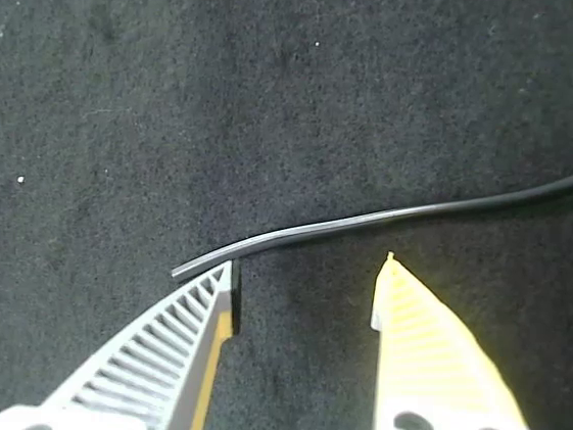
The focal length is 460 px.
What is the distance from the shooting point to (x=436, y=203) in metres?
0.157

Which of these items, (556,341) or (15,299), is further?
(15,299)

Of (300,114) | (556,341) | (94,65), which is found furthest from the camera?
(94,65)

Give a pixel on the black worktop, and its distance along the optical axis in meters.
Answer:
(97, 117), 0.213 meters

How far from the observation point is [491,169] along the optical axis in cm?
15.2

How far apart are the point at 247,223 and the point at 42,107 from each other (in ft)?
0.424

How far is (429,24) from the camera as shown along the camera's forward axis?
0.531ft

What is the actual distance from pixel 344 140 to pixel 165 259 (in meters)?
0.090

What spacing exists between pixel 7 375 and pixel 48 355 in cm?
3.0

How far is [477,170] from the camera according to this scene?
15.3cm

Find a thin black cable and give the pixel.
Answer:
(404, 211)

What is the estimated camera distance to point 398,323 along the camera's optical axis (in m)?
0.107

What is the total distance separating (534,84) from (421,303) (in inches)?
3.42

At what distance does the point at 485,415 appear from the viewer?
7.9cm

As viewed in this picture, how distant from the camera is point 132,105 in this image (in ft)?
0.675

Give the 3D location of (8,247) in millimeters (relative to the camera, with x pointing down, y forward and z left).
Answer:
(17, 230, 140)

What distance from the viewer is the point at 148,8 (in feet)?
0.676

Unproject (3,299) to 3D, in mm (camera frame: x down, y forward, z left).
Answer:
(43, 229, 142)

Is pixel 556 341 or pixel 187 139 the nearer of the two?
pixel 556 341
